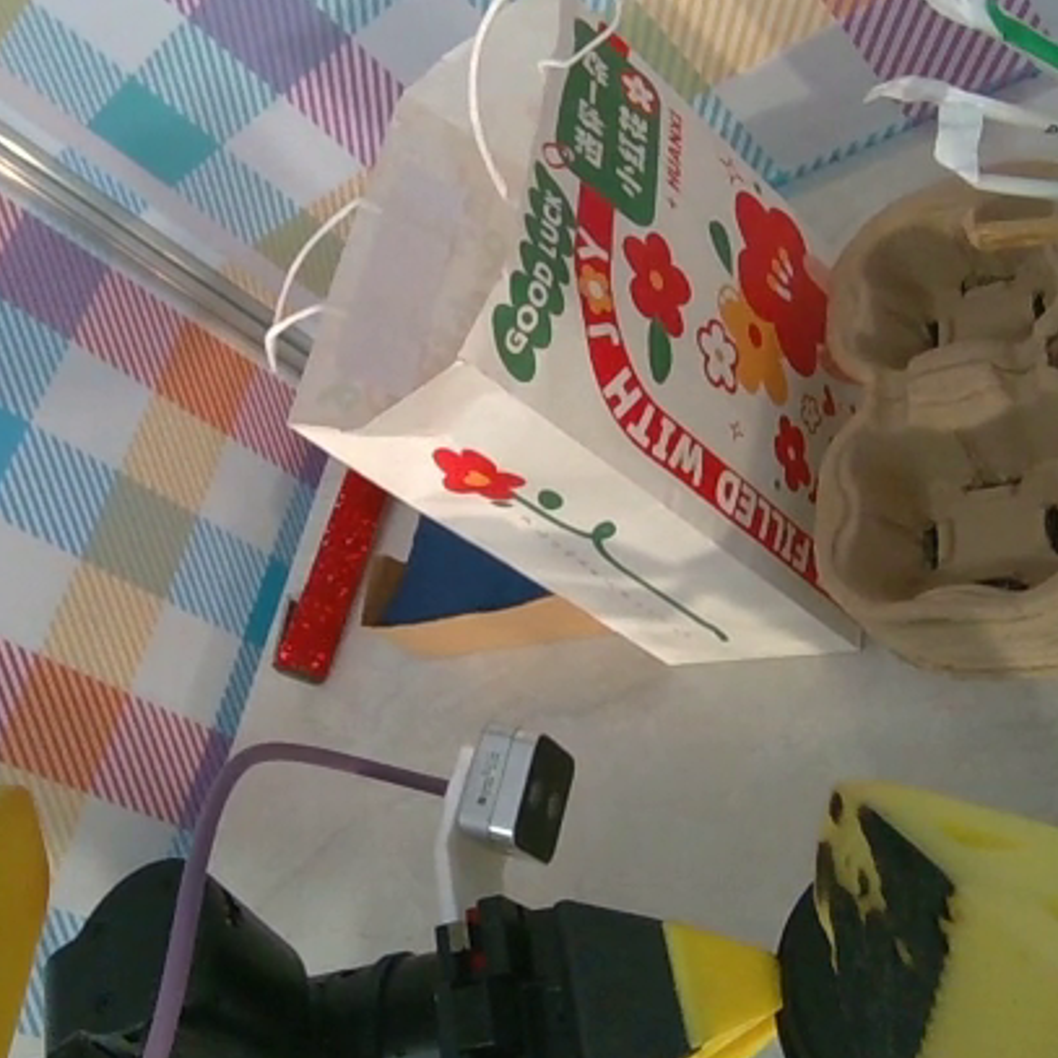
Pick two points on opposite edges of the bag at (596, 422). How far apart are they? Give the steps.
Real span ≈ 22.1 cm
Edge pixels: (512, 561), (751, 171)
Span in the image = √((751 - 512)² + (561 - 171)²) = 457 px
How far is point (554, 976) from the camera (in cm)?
31.6
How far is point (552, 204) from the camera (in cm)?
38.2
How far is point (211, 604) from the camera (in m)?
0.95
